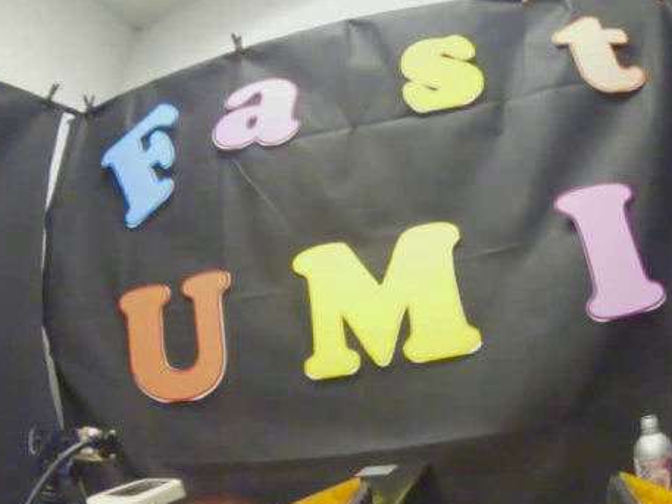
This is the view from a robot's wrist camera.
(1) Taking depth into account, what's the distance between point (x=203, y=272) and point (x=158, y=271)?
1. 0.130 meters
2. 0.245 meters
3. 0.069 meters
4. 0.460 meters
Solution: 1. 0.130 meters
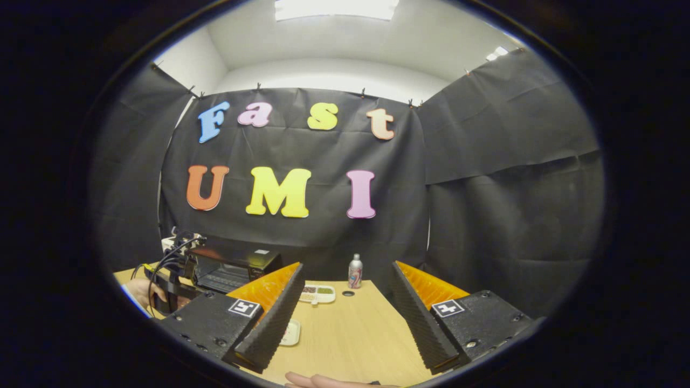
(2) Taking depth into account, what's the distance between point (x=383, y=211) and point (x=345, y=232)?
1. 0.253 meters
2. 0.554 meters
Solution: 1. 0.253 meters
